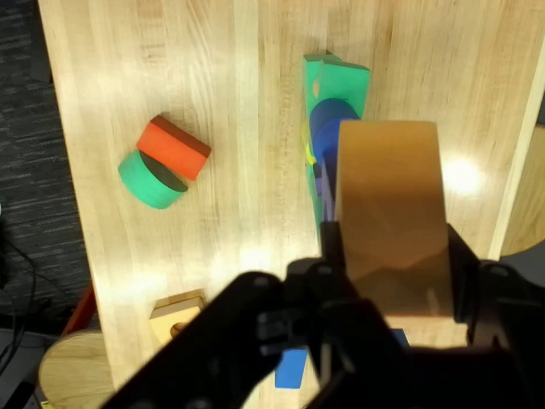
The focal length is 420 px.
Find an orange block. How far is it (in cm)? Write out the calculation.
Position in the image: (167, 144)
Endpoints: (144, 129), (202, 165)
Size in the image = √((202 - 144)² + (165 - 129)²) = 68 px
Physical size ≈ 7.5 cm
Distance = focal length · physical size / size in the image = 420 · 7.5 / 68 = 46.3 cm
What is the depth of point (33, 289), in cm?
162.1
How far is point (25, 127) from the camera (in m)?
1.36
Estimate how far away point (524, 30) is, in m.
0.50
